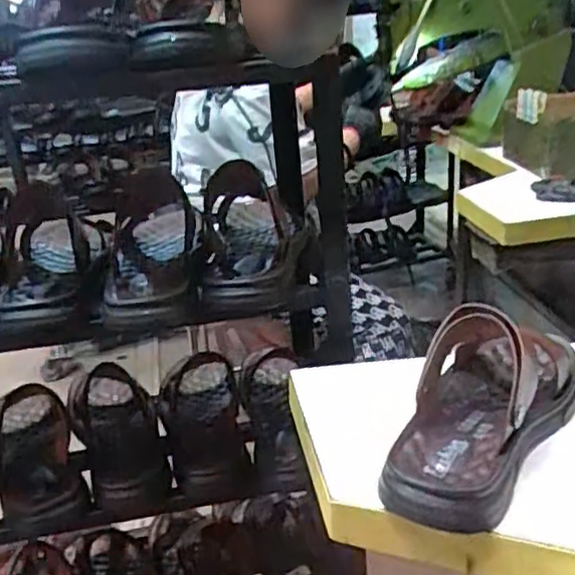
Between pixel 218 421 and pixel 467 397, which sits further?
pixel 218 421

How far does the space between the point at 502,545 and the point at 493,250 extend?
0.682 metres

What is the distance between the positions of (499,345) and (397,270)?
1796 millimetres

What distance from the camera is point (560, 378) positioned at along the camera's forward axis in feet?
1.862

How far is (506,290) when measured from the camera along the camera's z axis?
2.028 meters

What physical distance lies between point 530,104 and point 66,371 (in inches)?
56.96

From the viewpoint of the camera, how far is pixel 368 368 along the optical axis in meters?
0.675

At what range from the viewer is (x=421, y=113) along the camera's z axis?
1.808 m

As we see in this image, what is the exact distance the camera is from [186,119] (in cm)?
142.0

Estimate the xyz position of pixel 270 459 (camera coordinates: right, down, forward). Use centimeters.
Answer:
(-1.9, 19.7, 75.9)

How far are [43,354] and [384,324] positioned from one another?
3.584 ft

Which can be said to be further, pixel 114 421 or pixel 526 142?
pixel 526 142

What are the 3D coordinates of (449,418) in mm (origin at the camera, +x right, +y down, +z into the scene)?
(129, 104, 526)

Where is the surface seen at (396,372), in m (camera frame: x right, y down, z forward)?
(0.112, 0.087, 0.681)

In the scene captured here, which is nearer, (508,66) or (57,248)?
(57,248)

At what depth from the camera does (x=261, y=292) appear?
629mm

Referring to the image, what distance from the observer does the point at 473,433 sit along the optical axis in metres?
0.510

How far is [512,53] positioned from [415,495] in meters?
1.350

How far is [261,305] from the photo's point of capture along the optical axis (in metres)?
0.637

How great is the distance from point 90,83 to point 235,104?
2.129ft

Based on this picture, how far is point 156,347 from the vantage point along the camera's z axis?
7.240 feet

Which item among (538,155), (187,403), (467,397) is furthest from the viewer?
(538,155)

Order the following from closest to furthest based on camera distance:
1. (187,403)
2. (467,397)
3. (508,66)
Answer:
(467,397) → (187,403) → (508,66)
